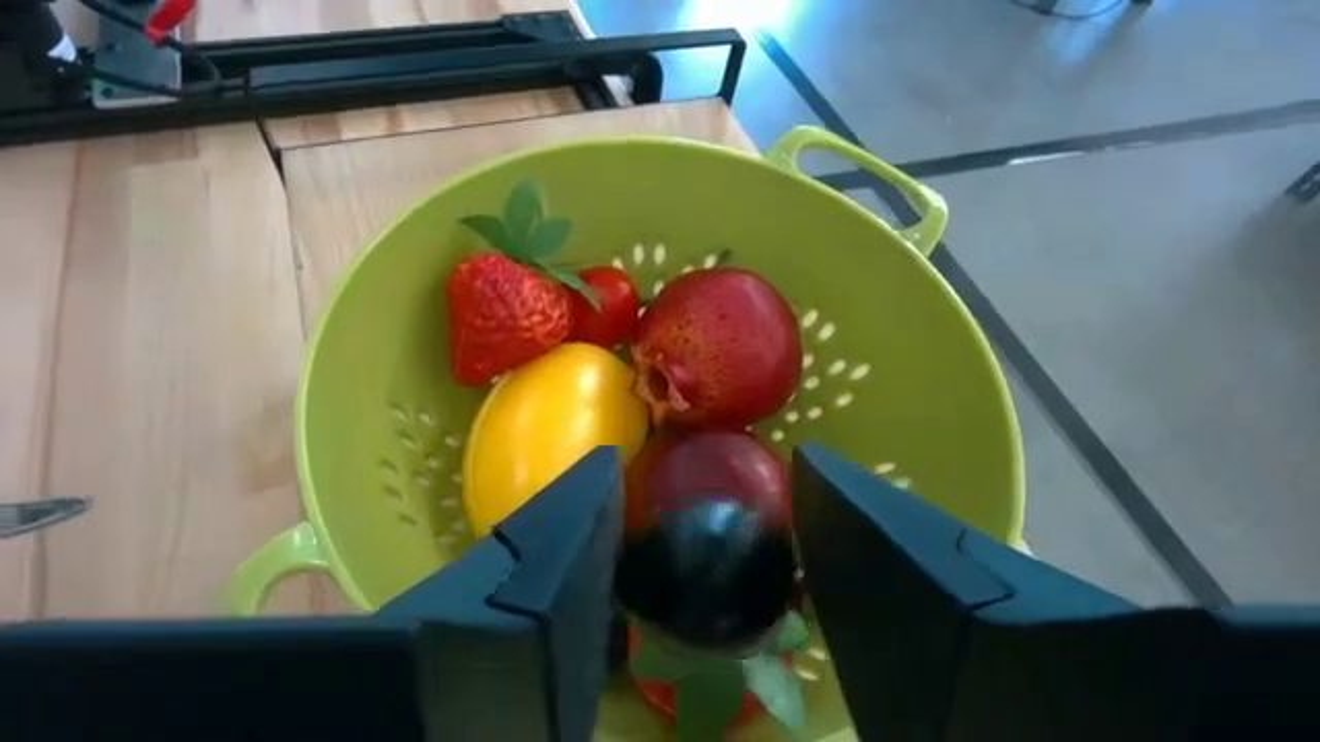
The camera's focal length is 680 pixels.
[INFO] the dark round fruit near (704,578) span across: 23 mm
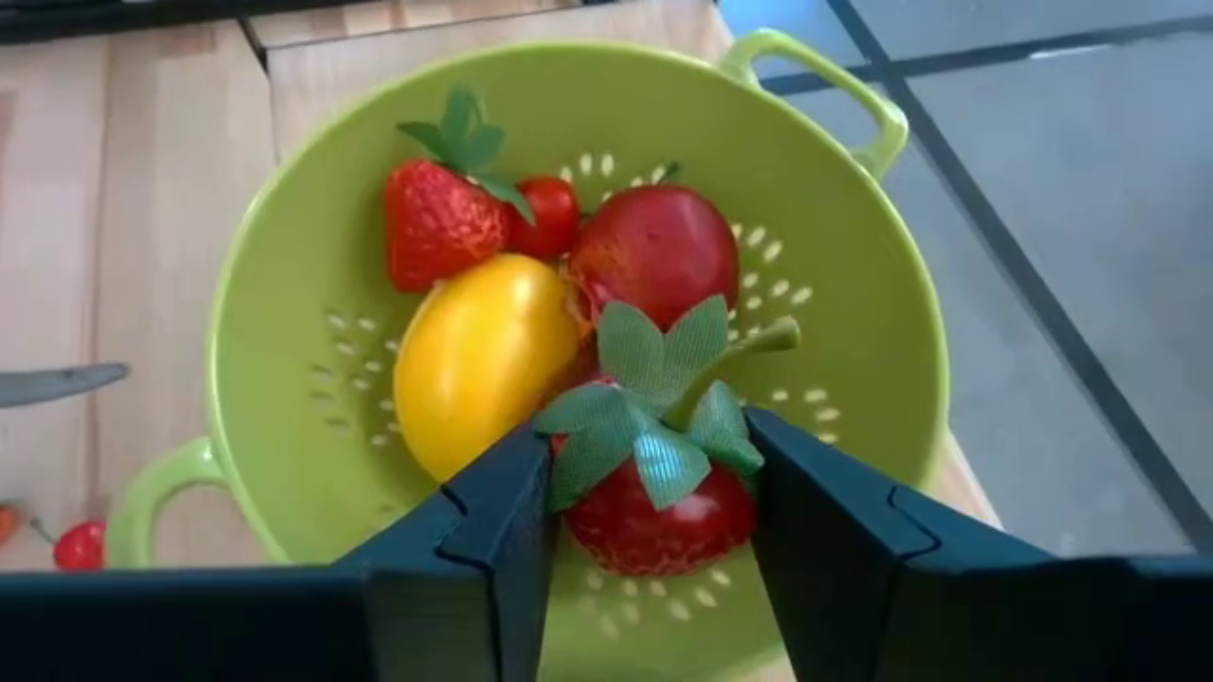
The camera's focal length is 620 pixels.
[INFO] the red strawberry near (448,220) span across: 29 mm
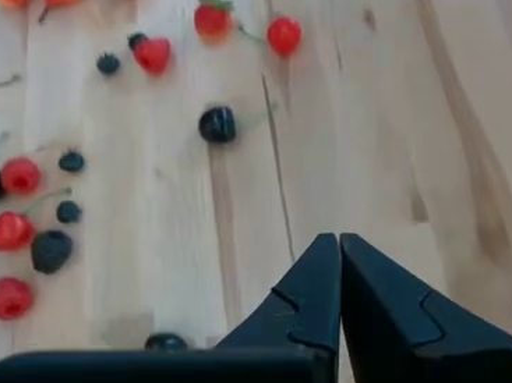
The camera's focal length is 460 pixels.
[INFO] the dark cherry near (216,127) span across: 23 mm
